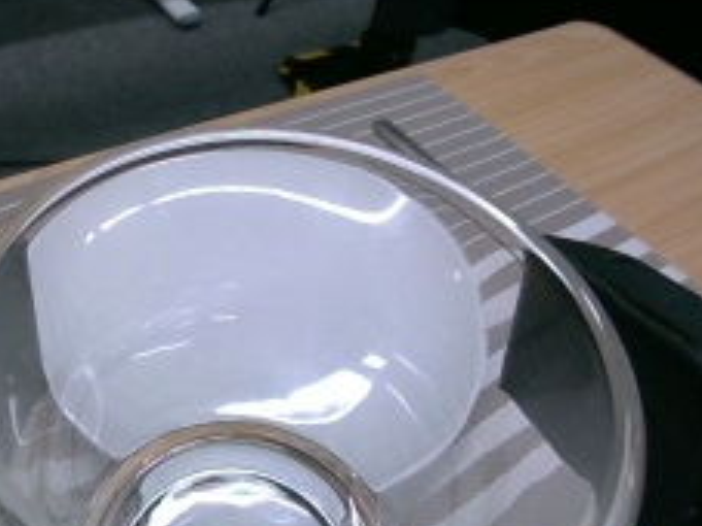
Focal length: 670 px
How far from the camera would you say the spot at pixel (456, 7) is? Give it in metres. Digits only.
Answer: 1.436
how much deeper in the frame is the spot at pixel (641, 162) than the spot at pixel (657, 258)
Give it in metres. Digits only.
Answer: 0.064
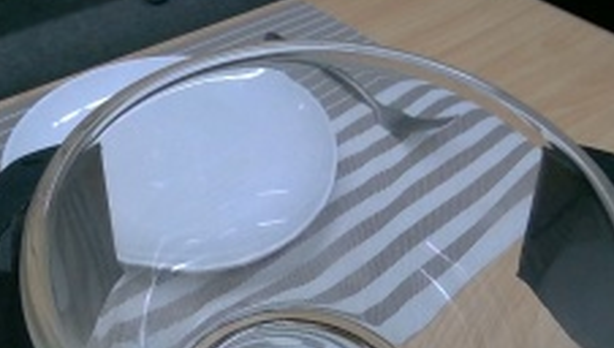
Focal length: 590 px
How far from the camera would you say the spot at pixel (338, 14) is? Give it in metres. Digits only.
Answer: 0.536
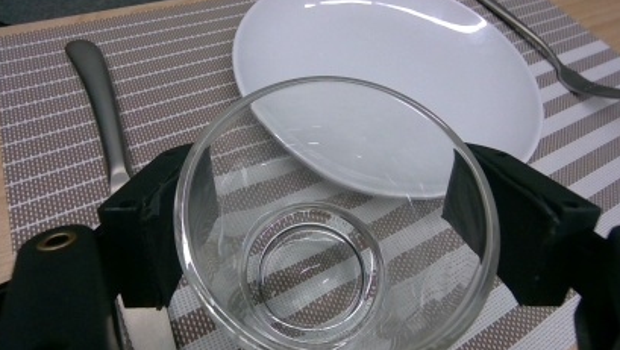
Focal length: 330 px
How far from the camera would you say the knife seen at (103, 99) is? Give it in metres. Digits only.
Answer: 0.183
